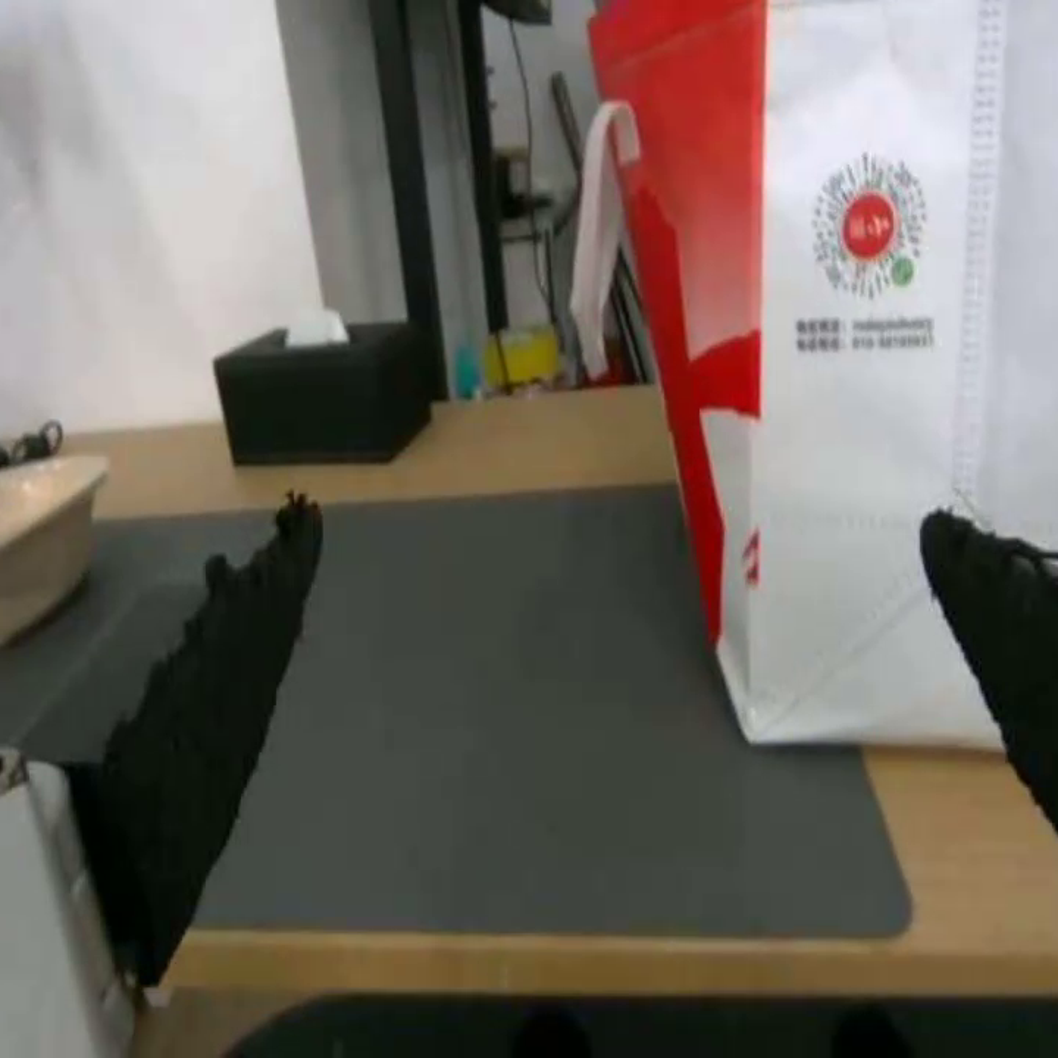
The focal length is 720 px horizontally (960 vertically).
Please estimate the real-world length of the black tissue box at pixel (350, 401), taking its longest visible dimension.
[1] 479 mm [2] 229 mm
2
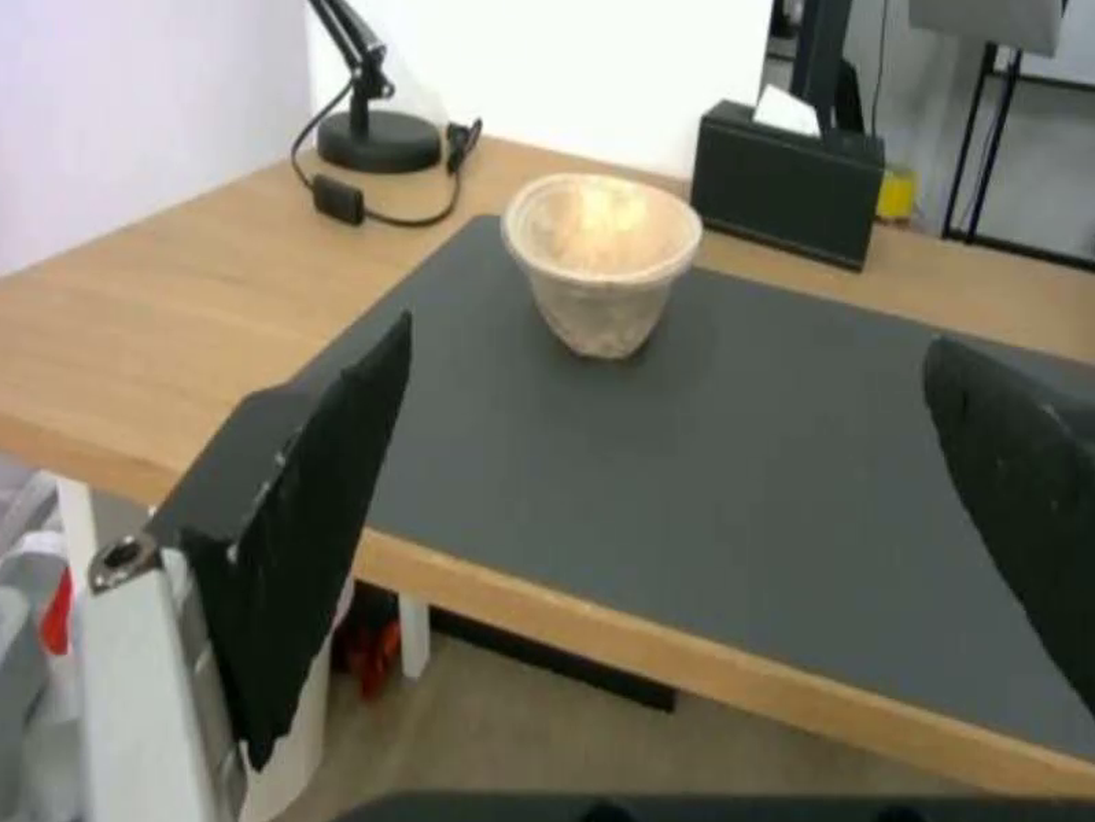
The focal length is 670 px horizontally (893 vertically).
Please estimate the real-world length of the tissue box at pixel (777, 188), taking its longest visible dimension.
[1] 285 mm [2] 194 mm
2
